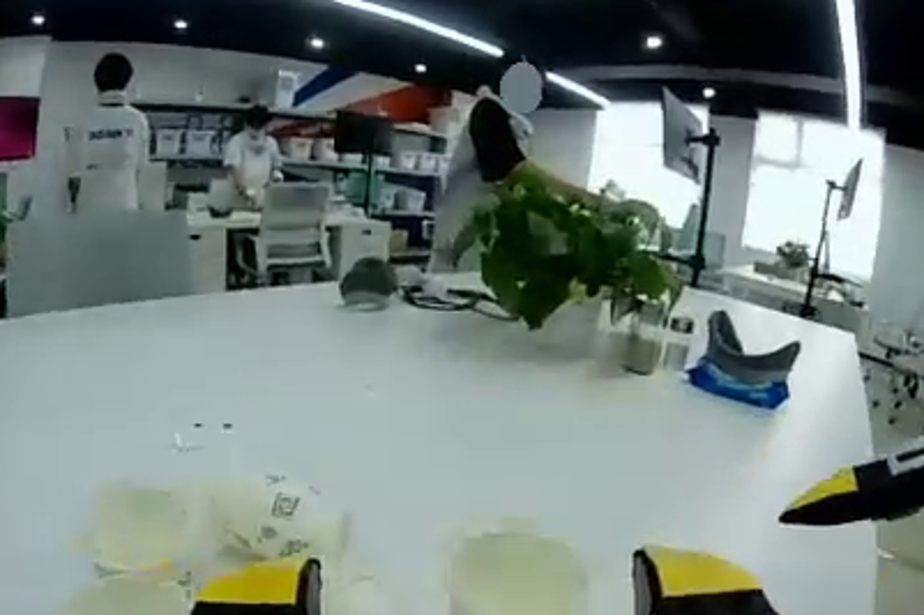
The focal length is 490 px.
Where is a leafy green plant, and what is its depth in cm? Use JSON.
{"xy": [551, 249], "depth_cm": 70.6}
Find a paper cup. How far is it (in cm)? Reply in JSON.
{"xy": [517, 583], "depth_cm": 21.0}
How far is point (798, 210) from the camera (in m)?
4.462
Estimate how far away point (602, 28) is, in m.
4.045
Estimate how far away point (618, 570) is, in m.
0.328
